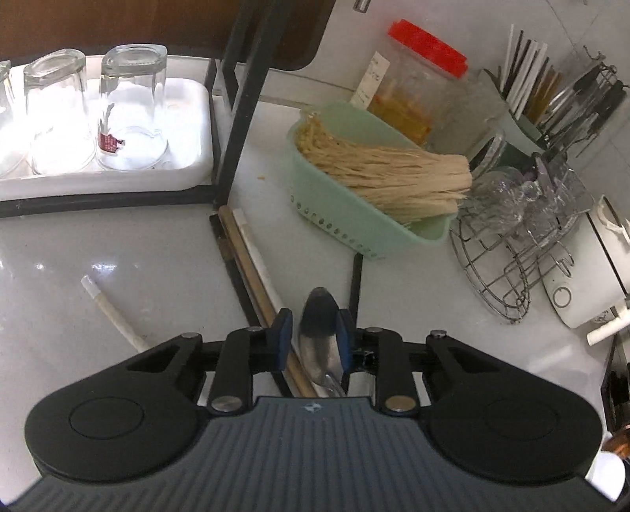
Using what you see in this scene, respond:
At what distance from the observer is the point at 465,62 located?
232mm

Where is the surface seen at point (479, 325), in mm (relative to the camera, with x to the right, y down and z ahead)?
(166, 78, 258)

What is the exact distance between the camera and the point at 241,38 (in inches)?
6.55

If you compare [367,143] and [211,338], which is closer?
[211,338]

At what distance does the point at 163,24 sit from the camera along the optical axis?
0.144 m

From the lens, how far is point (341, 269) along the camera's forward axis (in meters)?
0.226

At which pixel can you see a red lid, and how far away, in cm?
[428,49], 21.5 cm

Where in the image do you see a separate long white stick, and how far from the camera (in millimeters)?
[112,313], 137 millimeters

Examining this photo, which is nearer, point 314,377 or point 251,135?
point 314,377

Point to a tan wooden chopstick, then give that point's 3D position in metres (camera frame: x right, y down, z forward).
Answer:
(243, 255), at (-0.047, 0.005, 0.194)

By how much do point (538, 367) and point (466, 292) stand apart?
6.36 inches

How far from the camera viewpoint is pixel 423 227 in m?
0.226

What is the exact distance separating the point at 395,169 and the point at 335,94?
186mm

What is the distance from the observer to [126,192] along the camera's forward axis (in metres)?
0.168

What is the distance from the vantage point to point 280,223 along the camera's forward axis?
0.227m

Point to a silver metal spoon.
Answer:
(318,327)

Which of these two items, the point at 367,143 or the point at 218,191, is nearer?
the point at 218,191

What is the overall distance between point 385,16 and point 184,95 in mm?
231

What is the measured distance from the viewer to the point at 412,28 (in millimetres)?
211

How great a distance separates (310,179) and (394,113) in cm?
15.7

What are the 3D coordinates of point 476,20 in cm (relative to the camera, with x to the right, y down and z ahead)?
(20.8, -29.3, 24.9)
